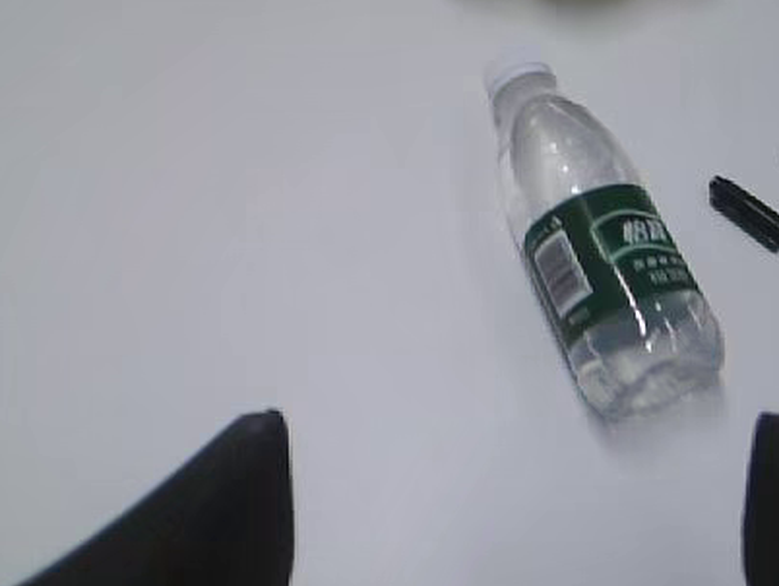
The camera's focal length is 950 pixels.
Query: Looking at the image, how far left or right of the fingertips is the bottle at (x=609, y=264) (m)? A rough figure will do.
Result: 0.04 metres to the right.
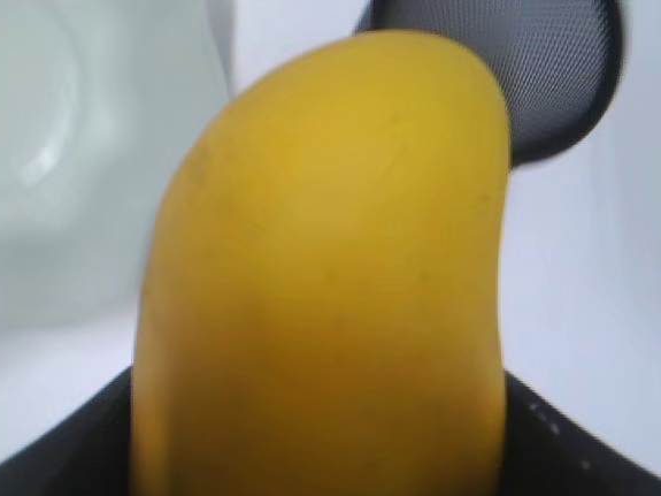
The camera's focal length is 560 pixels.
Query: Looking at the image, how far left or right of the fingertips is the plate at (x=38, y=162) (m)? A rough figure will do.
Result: 0.10 metres to the left.
